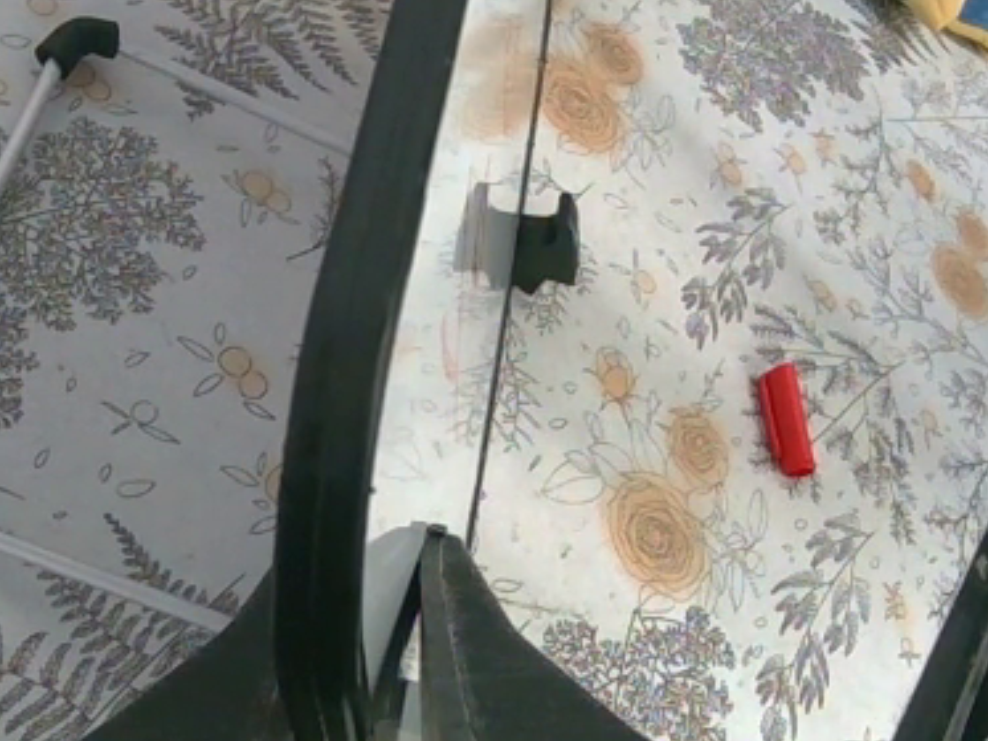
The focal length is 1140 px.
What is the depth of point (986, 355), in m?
0.51
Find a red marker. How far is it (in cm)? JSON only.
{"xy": [774, 387], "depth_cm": 40.9}
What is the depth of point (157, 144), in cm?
32.4
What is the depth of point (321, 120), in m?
0.36
